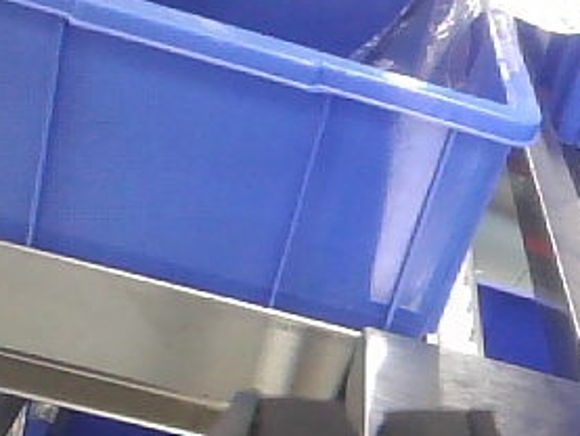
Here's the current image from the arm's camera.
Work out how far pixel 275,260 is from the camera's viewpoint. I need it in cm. Looks like 58.1 centimeters.
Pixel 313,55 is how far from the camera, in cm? Close to 51.6 centimeters.
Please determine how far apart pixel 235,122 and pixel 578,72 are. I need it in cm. The distance is about 48.2 centimeters.
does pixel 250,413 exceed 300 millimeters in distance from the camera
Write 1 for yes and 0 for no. 0
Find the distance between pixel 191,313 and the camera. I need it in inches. 23.4 inches from the camera.
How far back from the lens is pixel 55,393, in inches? 24.8 inches.
